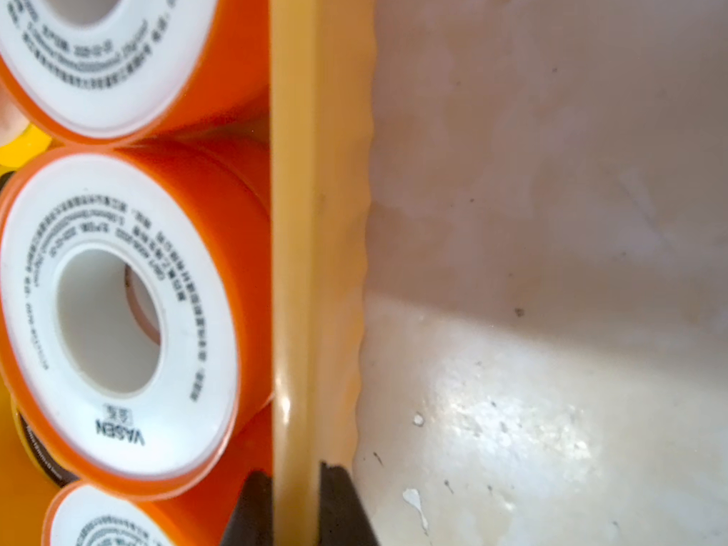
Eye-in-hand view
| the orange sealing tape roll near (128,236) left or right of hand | left |
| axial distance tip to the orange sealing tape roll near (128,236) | 3cm |
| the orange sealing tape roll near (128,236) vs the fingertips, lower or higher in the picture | higher |
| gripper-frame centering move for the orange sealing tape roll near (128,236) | 4cm to the left, then 4cm up |
